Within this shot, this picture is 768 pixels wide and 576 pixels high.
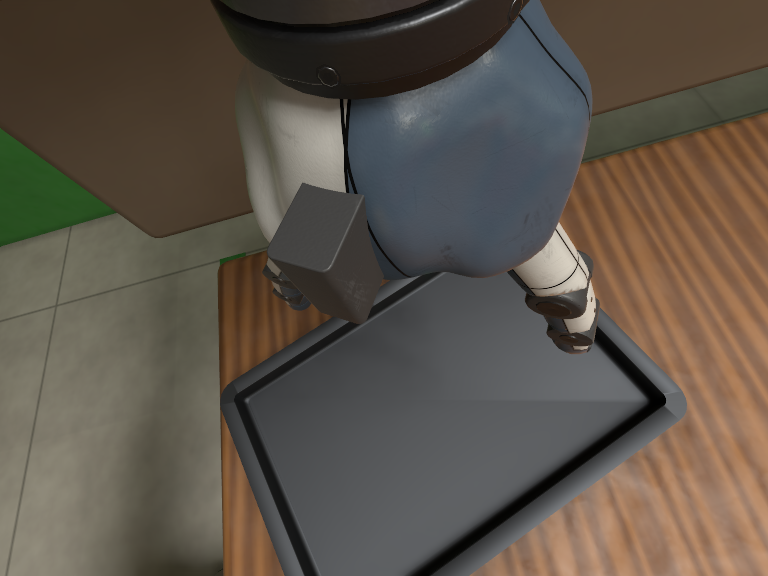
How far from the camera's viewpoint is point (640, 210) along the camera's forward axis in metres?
0.51

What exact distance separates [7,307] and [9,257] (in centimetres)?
30.3

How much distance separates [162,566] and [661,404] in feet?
4.96

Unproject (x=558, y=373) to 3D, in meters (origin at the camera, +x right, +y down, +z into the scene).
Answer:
(0.207, 0.101, 0.442)

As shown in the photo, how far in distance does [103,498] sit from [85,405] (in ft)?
1.23

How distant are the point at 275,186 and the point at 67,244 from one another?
2.35 metres

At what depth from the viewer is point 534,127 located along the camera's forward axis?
0.07 meters

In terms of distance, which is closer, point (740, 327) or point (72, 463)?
point (740, 327)

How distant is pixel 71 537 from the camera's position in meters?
1.29

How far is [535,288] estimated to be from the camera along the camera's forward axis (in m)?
0.13

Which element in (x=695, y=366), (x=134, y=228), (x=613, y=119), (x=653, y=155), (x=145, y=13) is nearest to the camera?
(x=145, y=13)

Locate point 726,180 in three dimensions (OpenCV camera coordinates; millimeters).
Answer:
(468, -147, 510)

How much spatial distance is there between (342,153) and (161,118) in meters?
0.37

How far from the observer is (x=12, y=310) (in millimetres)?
1742

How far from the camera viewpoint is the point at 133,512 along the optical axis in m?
1.29

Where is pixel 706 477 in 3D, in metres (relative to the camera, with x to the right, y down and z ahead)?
(0.331, 0.195, 0.383)

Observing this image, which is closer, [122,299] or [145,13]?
[145,13]

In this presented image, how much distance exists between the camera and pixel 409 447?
1.430ft

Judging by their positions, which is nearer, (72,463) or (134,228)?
(72,463)

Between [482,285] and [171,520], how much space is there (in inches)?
54.55

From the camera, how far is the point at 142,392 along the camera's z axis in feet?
4.81

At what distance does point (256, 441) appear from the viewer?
1.494 ft

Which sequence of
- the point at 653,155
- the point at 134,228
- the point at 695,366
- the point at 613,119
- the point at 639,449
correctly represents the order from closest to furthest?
the point at 639,449
the point at 695,366
the point at 653,155
the point at 613,119
the point at 134,228
